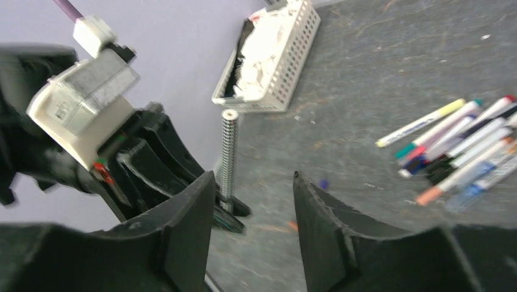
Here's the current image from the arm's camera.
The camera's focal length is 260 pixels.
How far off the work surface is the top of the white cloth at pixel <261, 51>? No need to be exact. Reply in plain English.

It reaches 4 inches.

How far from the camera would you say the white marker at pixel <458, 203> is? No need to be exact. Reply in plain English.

I'd say 12 inches.

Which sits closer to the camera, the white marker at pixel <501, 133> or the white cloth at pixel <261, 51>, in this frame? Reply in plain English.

The nearer one is the white marker.

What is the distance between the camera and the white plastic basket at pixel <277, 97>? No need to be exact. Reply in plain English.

Roughly 23 inches.

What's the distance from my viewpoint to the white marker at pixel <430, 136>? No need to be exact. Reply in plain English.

It's 14 inches away.

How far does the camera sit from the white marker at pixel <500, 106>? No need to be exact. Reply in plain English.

13 inches from the camera.

